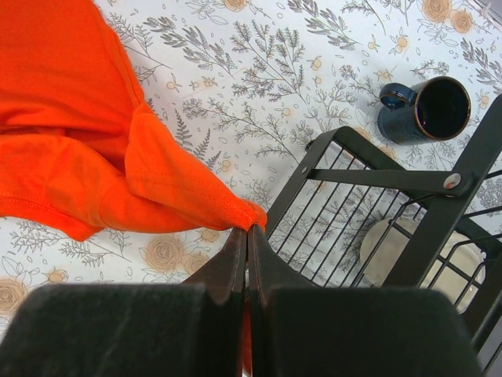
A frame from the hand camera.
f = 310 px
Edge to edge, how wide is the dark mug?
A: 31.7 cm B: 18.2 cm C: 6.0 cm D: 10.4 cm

C

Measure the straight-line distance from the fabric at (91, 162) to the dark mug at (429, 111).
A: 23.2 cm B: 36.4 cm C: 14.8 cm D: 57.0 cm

B

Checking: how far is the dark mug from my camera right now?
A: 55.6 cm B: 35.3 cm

B

